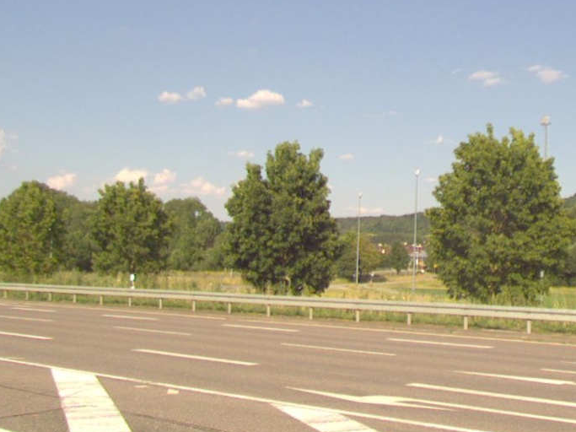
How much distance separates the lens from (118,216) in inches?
2321

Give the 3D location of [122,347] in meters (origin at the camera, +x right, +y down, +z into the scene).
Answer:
(-2.44, 1.90, 12.76)

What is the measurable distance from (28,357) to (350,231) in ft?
124

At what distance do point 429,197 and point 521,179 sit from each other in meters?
4.20

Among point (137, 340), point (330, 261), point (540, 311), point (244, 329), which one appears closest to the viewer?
point (137, 340)

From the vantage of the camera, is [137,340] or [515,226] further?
[515,226]

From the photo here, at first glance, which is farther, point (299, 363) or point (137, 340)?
point (137, 340)

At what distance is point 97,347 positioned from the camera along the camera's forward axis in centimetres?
1265

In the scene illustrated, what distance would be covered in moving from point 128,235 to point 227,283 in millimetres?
29673

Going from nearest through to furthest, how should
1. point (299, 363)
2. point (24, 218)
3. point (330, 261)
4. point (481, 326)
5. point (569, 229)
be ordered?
point (299, 363) < point (481, 326) < point (569, 229) < point (330, 261) < point (24, 218)

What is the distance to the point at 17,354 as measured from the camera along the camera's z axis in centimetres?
1106

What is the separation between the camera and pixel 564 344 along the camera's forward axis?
54.2ft

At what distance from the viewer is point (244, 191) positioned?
1873 inches

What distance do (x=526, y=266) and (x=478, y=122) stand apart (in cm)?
740

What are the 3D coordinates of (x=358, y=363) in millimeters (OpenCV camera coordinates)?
(986, 1964, 11437)

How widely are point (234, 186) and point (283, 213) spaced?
3.75m

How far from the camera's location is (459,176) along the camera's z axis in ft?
121

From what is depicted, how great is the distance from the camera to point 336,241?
50.1m

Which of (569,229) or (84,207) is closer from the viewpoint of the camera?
(569,229)

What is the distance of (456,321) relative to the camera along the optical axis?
22.5m

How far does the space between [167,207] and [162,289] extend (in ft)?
84.5

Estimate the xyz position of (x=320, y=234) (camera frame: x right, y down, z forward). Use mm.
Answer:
(1910, 1003, 48128)

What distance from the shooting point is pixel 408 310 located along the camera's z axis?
2531cm
